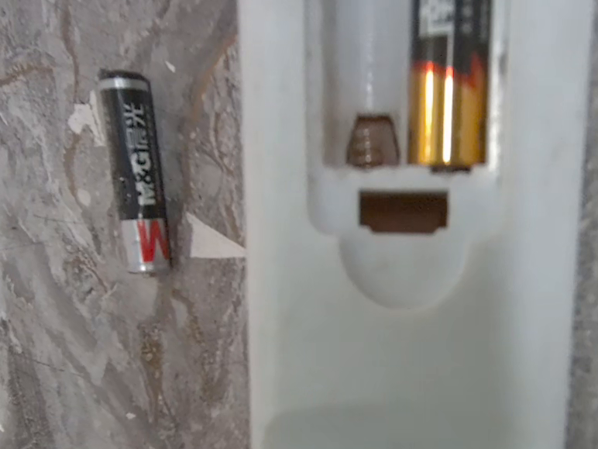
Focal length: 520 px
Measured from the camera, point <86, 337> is 16.6 centimeters away.
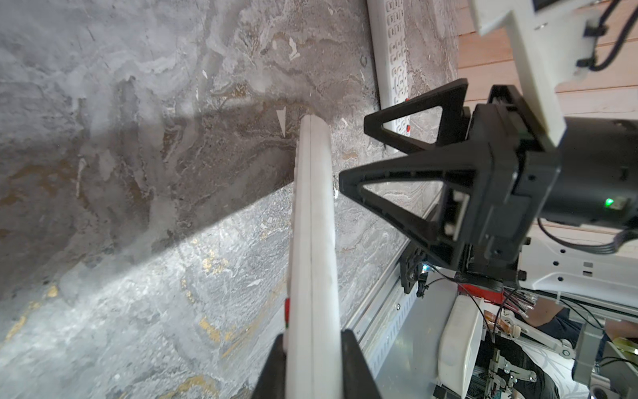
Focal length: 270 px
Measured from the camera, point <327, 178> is 13.6 centimeters away.
